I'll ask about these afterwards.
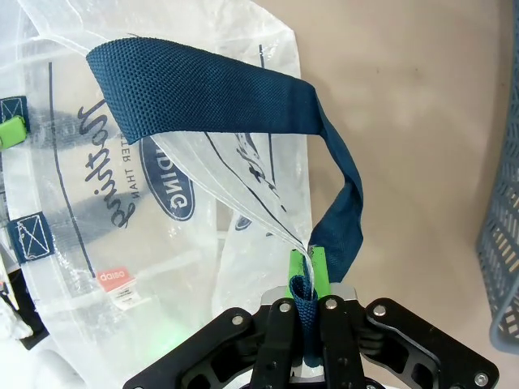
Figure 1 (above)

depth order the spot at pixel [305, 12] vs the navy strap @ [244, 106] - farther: the spot at pixel [305, 12]
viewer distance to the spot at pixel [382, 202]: 28 cm
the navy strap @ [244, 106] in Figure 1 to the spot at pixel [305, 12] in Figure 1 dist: 22 cm
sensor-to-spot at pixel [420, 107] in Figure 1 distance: 24 cm
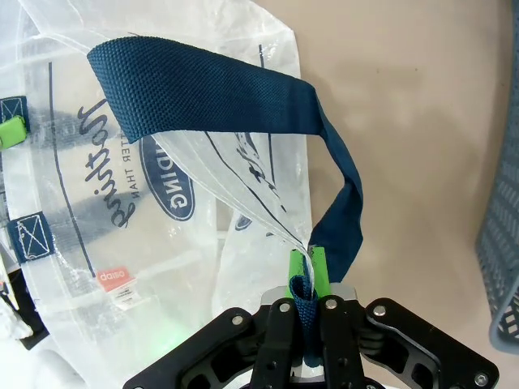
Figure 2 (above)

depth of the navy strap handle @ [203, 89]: 11 cm
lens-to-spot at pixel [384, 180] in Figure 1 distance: 27 cm
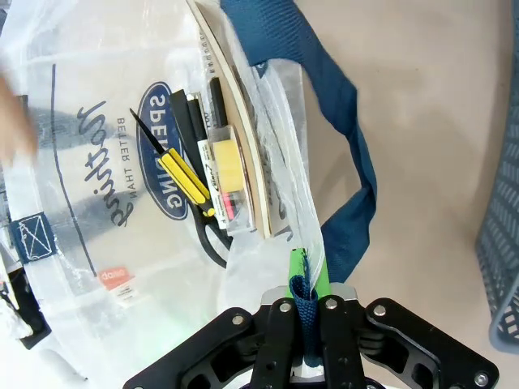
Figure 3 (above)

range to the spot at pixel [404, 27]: 23 cm
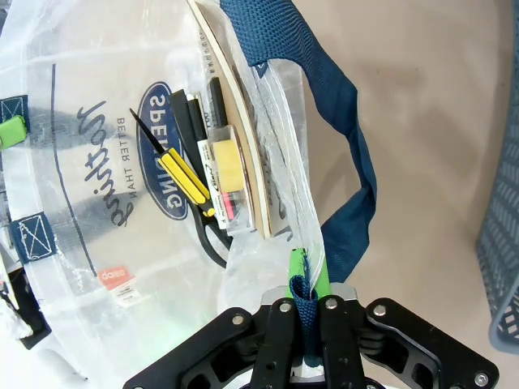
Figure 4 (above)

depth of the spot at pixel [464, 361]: 6 cm
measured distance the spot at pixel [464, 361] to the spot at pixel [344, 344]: 4 cm
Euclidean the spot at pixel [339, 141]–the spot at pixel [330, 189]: 5 cm
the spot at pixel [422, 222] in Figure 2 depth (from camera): 26 cm
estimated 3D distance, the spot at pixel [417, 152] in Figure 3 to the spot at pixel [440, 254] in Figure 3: 11 cm
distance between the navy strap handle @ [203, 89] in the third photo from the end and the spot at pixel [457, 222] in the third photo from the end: 26 cm
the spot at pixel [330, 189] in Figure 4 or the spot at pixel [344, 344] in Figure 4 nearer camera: the spot at pixel [344, 344] in Figure 4
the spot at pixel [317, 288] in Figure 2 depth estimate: 11 cm
